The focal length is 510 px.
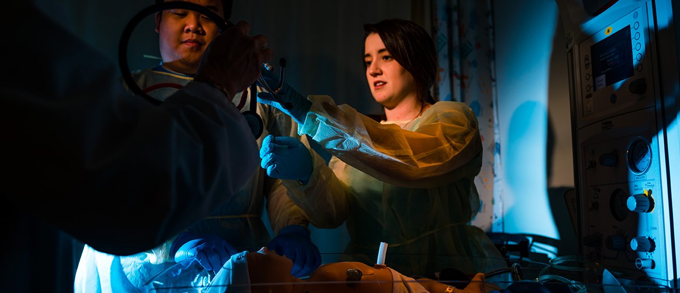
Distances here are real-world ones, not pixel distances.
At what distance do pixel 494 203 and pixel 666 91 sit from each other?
1241 millimetres

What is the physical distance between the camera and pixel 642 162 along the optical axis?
1.08 m

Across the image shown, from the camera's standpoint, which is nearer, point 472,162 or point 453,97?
point 472,162

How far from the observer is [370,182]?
1496mm

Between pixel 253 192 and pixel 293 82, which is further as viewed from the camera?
pixel 293 82

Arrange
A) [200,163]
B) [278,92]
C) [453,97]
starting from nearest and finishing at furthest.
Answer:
[200,163] → [278,92] → [453,97]

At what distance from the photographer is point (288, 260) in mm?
1012

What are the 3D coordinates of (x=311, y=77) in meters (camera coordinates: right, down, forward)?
(-0.12, -0.29, 2.12)

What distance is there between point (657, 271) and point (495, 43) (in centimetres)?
148

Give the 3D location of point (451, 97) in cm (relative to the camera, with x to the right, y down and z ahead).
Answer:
(48, -21, 220)

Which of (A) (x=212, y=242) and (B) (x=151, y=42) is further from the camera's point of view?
(B) (x=151, y=42)

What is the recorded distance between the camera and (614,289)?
88cm

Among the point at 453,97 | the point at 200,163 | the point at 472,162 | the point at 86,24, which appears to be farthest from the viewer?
the point at 453,97

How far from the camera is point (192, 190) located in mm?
616

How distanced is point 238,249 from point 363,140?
0.43 meters

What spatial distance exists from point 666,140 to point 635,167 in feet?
0.32

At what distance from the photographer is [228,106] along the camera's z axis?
0.69 meters

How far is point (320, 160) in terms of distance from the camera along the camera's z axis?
1.43 meters

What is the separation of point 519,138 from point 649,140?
1.10 metres

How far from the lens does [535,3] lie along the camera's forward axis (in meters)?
2.05

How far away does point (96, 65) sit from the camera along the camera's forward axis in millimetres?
598

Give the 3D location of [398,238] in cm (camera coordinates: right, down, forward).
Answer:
(16, 26, 143)

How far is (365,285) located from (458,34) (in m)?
1.59
